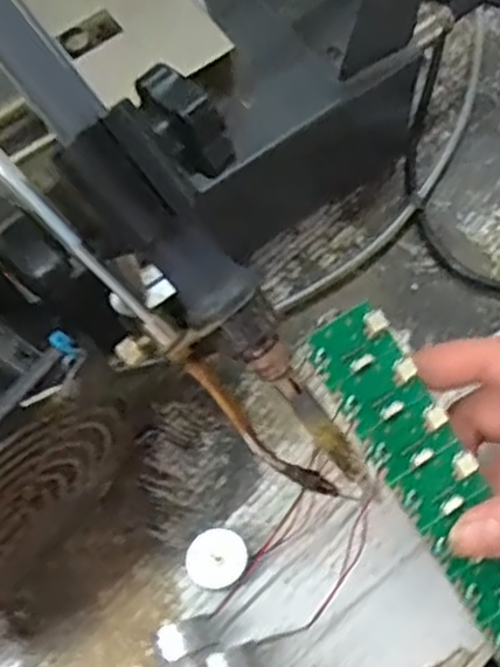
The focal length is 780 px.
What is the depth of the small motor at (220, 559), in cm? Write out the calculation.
Opposite edges: (185, 559), (248, 559)
True span: about 2.6 cm
Span in the image = 248 - 185 = 63 px
Depth = focal length * true span / span in the image = 780 * 2.6 / 63 = 32.2 cm
